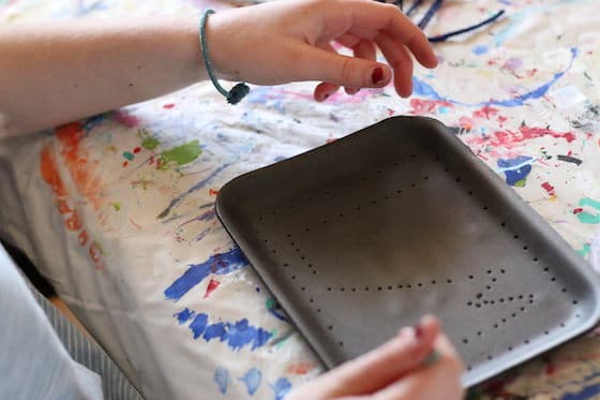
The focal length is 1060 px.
real length of the teal bracelet cord?
[A] 60 mm
[B] 28 mm
[C] 128 mm
A
